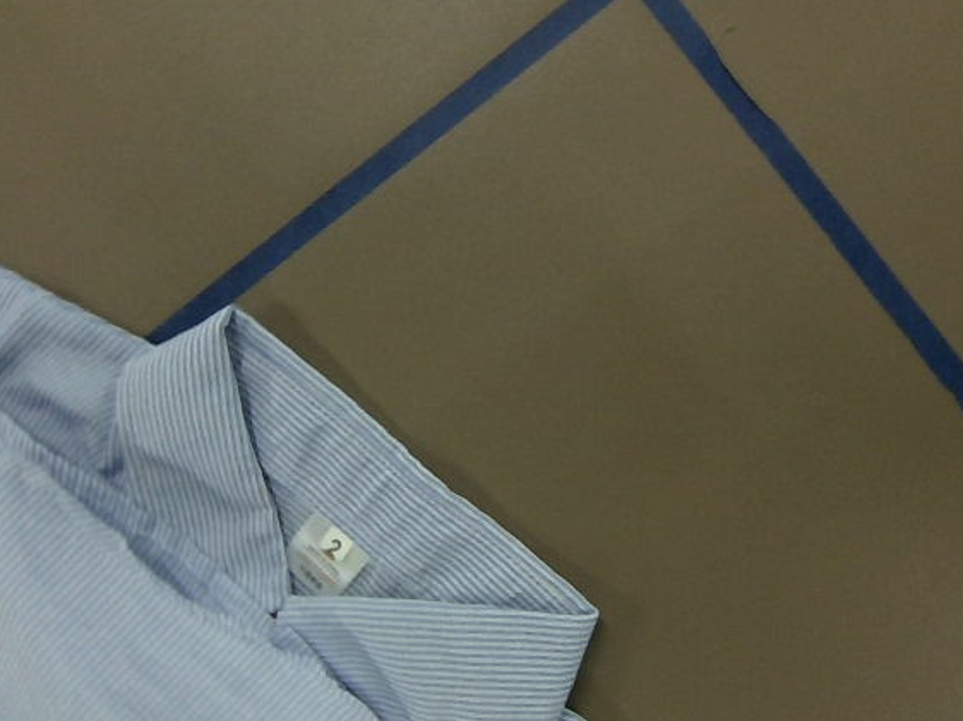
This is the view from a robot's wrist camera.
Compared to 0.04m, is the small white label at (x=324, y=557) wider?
nope

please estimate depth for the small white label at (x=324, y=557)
The depth is 0.272m.

